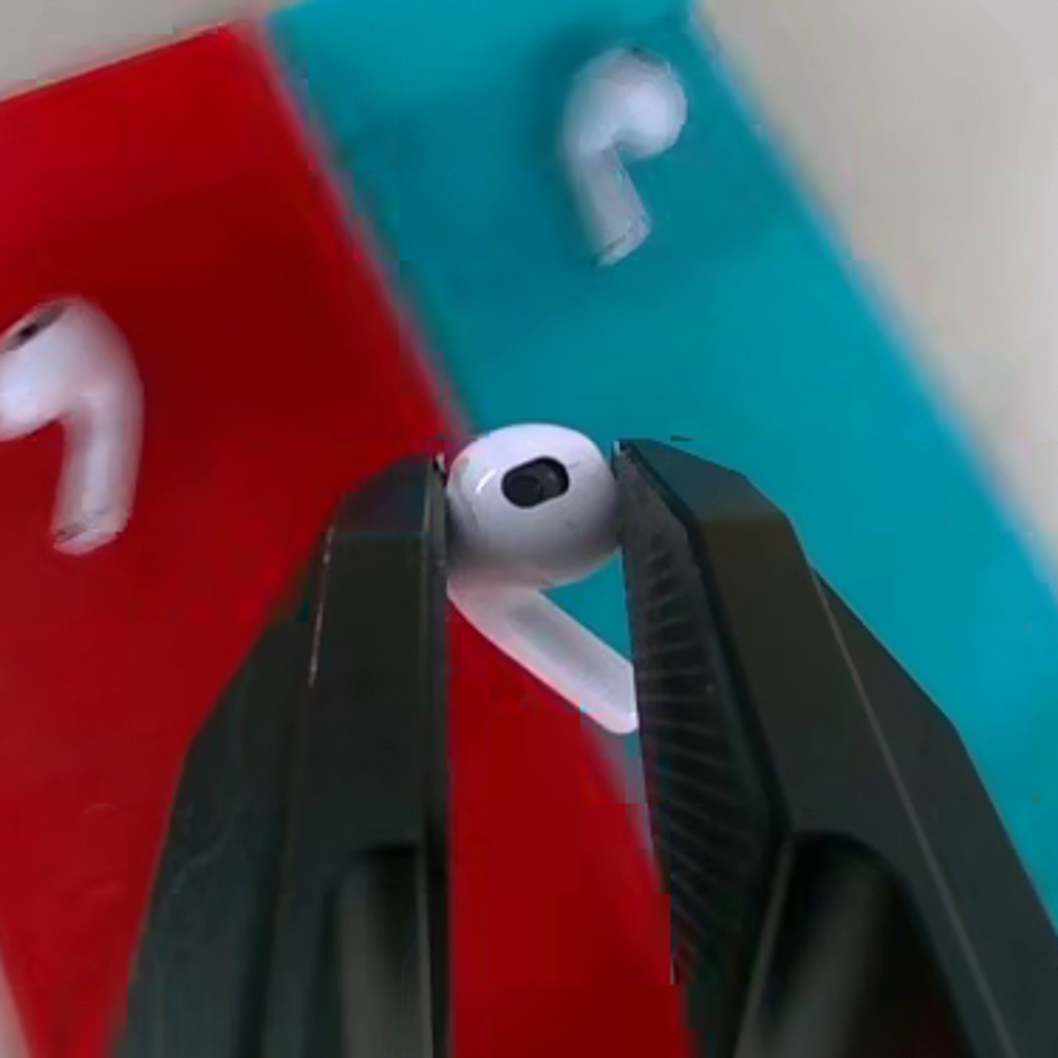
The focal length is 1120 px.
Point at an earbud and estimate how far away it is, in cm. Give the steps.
Pixel: (57, 366)
Endpoints: (9, 330), (132, 500)
Size in the image = sqrt((132 - 9)^2 + (500 - 330)^2) = 210 px
Real size ≈ 3.4 cm
Depth = focal length * real size / size in the image = 1120 * 3.4 / 210 = 18.1 cm
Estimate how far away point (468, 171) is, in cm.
20.4
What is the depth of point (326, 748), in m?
0.06
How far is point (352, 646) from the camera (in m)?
0.07
